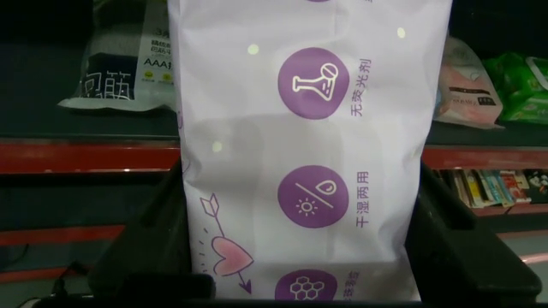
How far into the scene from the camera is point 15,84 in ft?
1.098

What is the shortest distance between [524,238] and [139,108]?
1.652 meters

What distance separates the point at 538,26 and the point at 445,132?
39.0 centimetres

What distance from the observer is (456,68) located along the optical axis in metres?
0.448

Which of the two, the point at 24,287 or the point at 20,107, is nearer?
the point at 20,107

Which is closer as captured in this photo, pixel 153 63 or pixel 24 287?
pixel 153 63

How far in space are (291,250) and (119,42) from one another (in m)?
0.352

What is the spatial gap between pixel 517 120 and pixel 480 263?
0.551 meters

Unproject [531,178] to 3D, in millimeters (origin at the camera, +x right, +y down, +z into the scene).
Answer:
(906, 84, 961)

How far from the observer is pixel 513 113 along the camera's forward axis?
0.452 m

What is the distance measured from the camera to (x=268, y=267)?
9.4cm

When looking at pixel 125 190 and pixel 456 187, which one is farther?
pixel 456 187

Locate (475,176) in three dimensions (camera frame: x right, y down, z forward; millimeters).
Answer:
(640, 70, 865)

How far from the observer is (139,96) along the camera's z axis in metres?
0.315

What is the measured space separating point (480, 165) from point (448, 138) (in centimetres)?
9.3

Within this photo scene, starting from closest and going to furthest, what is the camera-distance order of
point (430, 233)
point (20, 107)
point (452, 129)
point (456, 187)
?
point (430, 233), point (20, 107), point (452, 129), point (456, 187)

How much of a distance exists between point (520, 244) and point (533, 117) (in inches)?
43.92

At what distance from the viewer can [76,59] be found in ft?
1.183

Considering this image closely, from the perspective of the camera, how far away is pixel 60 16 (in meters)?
0.377

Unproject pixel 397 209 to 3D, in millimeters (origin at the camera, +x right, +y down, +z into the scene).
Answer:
(42, 18, 91)

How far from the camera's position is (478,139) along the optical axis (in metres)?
0.444

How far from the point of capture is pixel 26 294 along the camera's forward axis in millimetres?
903

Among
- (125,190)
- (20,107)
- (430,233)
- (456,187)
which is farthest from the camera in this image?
(456,187)
